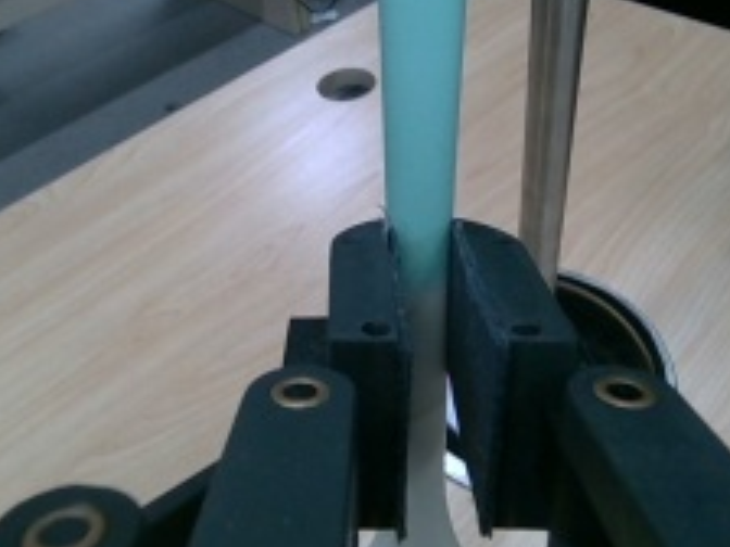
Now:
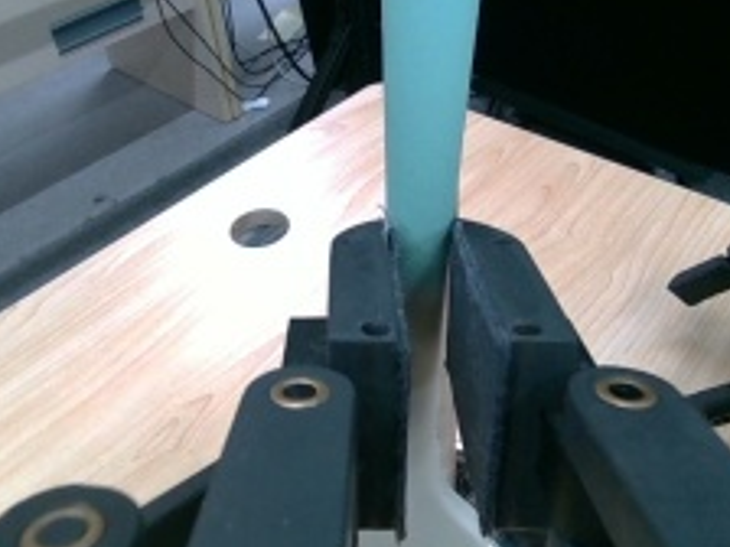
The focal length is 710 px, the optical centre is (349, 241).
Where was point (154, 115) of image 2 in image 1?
[224, 28]
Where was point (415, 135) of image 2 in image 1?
moved
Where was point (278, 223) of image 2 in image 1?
[364, 80]
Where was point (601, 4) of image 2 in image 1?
out of view
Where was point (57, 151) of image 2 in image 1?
[129, 62]
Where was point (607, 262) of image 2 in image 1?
[703, 114]
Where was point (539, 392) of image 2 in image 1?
on the gripper
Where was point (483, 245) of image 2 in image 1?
on the gripper
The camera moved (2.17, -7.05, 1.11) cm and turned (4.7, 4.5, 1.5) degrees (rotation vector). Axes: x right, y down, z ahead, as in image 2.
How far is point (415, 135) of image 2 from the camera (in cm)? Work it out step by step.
In image 1: it moved, so can't triangulate
Estimated depth ≈ 9.1 cm
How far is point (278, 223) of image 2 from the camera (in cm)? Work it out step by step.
In image 1: (364, 80)
Lens distortion: small
Corrected for the turn = (364, 80) rotated by (-4.7, -4.5, -1.5) degrees = (305, 140)
Parallax in y = 140 − 223 = -83 px
Pixels from centre = 140 − 241 = -101 px
Depth = (focal length × move down − pixels from centre × move ahead) / parallax = (710 × (-7.05) − (-101) × 1.11) / (-83) = (-5005.5 − (-112.11)) / (-83) = -4893.39 / (-83) = 59.0 cm
